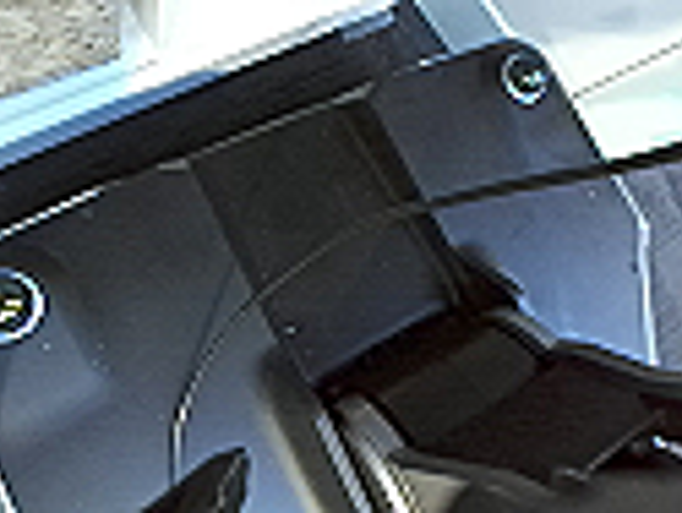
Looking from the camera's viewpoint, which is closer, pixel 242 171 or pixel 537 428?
pixel 537 428

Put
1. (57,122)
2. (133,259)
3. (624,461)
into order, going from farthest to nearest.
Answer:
(57,122) → (133,259) → (624,461)

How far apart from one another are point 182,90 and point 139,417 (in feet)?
1.583

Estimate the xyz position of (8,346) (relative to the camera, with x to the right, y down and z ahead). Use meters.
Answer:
(-0.255, 0.069, 0.354)

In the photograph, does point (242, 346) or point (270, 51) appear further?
point (270, 51)

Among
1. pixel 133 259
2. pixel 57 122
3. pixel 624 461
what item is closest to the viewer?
pixel 624 461

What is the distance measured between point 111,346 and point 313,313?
180mm

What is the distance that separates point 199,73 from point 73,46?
0.186m

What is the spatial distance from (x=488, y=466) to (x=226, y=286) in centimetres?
24.4

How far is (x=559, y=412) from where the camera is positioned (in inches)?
12.92

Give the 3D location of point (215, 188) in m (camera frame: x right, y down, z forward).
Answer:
(-0.125, -0.068, 0.479)

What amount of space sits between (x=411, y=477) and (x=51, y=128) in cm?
56.5

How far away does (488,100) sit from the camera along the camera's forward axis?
0.546m

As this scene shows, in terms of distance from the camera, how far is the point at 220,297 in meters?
0.414

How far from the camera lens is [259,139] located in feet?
1.672

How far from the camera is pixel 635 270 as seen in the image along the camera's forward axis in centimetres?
56.0

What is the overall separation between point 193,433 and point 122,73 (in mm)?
457

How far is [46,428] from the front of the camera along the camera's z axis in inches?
13.85

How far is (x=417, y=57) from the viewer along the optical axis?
2.855 feet

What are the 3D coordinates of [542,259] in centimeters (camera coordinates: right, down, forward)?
(20.8, 0.3, 52.4)

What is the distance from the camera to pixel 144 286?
39.7 centimetres

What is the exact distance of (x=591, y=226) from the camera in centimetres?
55.4
